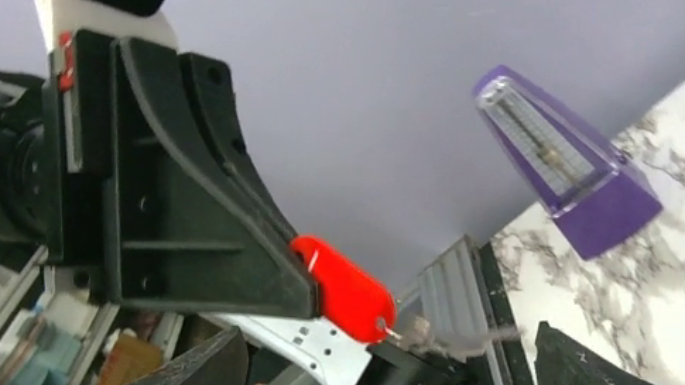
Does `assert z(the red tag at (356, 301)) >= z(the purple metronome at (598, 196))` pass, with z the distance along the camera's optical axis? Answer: No
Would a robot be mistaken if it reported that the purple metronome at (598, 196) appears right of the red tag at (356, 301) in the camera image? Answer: No
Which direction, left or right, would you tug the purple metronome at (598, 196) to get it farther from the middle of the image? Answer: Right
